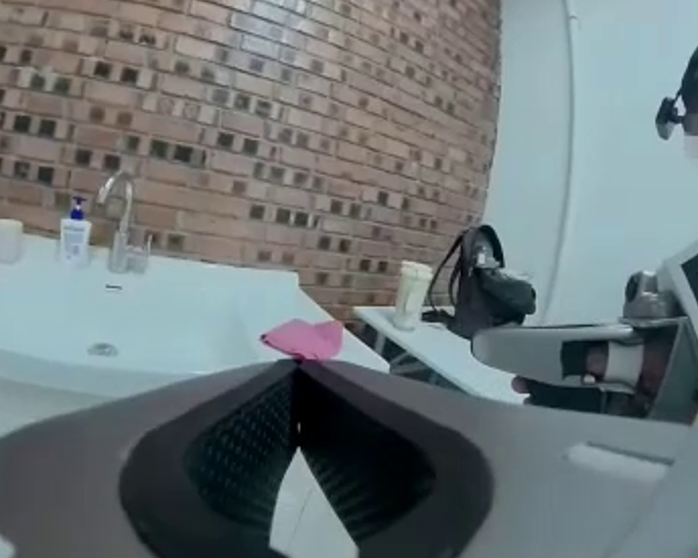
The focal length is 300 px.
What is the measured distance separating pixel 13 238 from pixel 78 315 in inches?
13.92

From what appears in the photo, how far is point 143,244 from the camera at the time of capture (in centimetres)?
69.8

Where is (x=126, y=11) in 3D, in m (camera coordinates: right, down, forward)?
(-0.564, -0.677, 0.468)

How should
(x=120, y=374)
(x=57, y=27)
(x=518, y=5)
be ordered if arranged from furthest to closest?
(x=518, y=5)
(x=57, y=27)
(x=120, y=374)

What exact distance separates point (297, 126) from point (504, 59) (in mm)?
1158

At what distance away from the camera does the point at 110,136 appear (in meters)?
0.570

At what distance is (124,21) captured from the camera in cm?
47.7

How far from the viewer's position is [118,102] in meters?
0.551

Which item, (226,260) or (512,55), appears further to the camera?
(512,55)

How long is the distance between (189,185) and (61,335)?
514mm

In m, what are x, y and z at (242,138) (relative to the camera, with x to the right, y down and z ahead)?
(-0.289, -0.381, 0.747)

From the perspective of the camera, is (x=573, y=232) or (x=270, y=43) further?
(x=573, y=232)

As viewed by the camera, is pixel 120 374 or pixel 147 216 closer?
pixel 120 374

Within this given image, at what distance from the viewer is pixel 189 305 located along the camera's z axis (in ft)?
1.969

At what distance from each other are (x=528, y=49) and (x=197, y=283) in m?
1.647

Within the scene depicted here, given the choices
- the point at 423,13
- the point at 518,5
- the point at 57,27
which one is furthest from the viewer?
the point at 518,5

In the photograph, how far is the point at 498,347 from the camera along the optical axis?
0.201m

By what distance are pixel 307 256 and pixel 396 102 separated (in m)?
0.626

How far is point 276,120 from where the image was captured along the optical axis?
2.555 feet

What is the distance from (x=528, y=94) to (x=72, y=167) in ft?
5.585

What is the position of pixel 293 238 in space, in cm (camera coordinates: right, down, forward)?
(-16.8, -12.1, 91.5)

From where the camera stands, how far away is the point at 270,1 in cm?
64.8

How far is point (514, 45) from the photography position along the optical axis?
113.5 centimetres
